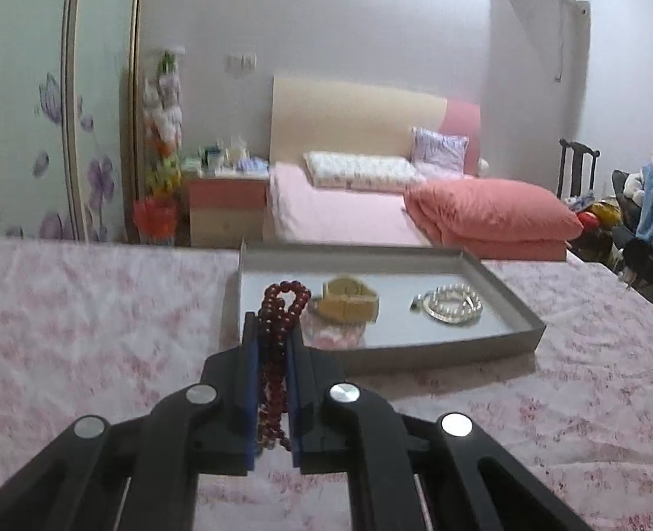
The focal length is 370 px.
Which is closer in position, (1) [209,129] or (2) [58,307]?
(2) [58,307]

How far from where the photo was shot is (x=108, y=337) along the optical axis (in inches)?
11.96

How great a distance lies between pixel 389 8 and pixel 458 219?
5.488 feet

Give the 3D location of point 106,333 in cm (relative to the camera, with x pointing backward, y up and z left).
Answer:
(-30.8, -7.2, 21.4)

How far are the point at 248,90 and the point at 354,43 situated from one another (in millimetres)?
764

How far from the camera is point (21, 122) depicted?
83.7cm

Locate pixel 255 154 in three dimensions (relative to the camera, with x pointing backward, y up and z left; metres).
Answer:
(-2.248, 0.716, 0.453)

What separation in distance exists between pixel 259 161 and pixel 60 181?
1.198m

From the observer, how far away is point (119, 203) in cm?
191.5

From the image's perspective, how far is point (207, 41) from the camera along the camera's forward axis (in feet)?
6.095

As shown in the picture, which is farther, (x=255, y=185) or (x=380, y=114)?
(x=380, y=114)

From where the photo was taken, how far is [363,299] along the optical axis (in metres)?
0.338

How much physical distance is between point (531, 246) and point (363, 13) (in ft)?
5.786

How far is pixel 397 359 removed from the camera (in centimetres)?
31.9

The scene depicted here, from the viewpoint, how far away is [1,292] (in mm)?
314

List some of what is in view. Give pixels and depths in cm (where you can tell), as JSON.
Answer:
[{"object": "dark red bead strand", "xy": [277, 323]}, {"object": "tan watch", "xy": [351, 300], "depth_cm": 33.5}, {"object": "pearl bracelet", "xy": [451, 303]}, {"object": "pink floral worktop", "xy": [37, 358], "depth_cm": 25.1}]

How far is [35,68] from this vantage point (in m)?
0.843

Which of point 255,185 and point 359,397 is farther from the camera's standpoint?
point 255,185
